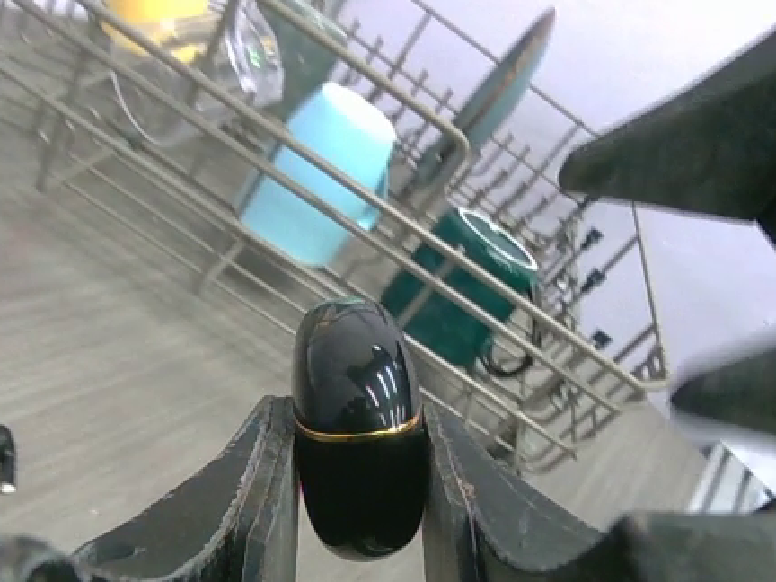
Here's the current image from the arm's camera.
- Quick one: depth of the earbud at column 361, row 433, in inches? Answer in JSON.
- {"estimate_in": 4.8}
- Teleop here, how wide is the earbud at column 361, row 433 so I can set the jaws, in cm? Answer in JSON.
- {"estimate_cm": 2.3}
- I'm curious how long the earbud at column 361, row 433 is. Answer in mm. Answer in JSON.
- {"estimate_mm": 49}
